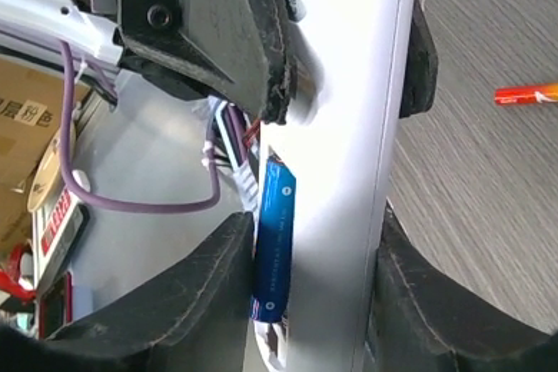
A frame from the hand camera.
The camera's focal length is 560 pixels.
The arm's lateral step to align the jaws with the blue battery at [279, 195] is 0.7 centimetres to the left.
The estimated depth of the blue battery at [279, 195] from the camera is 13.0 centimetres.
